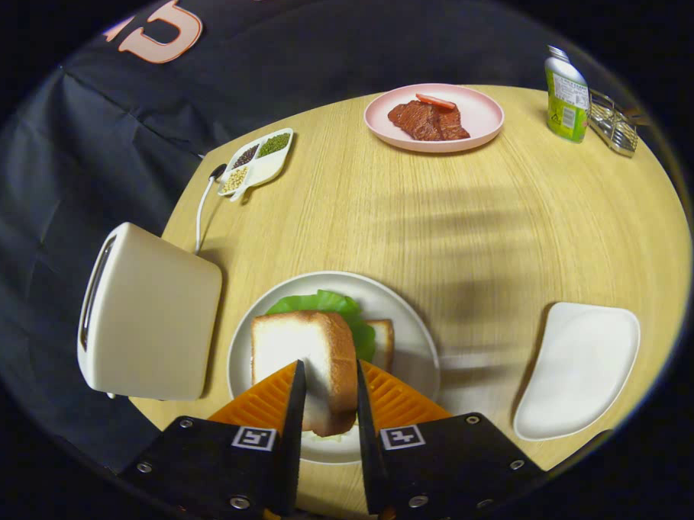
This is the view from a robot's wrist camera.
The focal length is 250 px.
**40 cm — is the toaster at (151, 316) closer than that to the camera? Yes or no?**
Yes.

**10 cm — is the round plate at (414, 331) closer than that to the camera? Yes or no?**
No.

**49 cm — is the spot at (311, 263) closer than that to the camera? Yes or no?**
Yes.

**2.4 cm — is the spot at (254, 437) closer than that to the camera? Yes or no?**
No.

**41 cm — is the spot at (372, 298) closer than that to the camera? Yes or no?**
Yes.

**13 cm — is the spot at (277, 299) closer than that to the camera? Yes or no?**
No.

